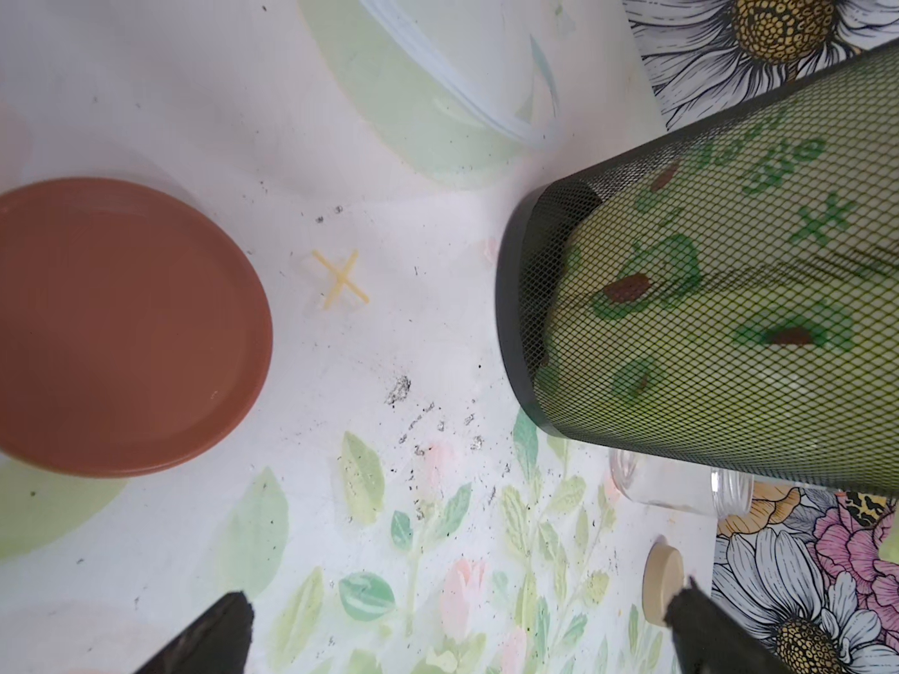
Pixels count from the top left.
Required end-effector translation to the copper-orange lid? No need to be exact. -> 102 mm to the left, then 45 mm up, then 48 mm forward
